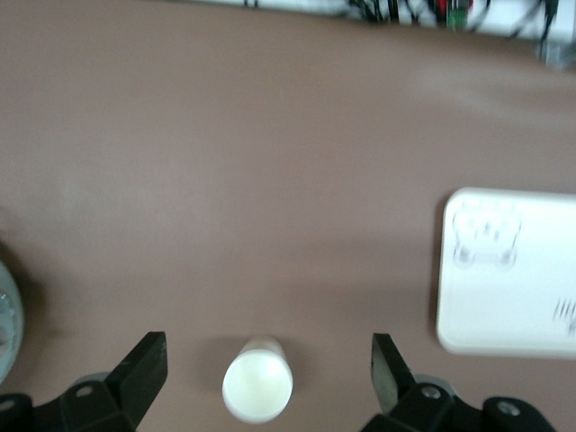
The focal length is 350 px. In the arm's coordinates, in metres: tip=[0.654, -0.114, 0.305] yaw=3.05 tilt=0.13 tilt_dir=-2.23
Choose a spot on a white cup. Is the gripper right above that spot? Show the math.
White cup: pixel (256, 386)
Spot straight below the gripper: (268, 270)
Error right in the picture ≈ -0.016 m
Error up in the picture ≈ -0.126 m
Picture right, in the arm's axes = (cos(yaw), sin(yaw)) = (cos(3.05), sin(3.05)) = (-0.996, 0.091)
Picture up, in the arm's axes = (-sin(yaw), cos(yaw)) = (-0.091, -0.996)
Move = error right × picture right + error up × picture up = -0.016 × (-0.996, 0.091) + (-0.126) × (-0.091, -0.996) = (0.027, 0.124) m
Target = tip + move = (0.654, -0.114) + (0.027, 0.124) = (0.681, 0.010) m
Length of the move = √(0.027² + 0.124²) = 0.127 m
Lined up (within 0.02 m)? 0.127 ≥ 0.02, so no
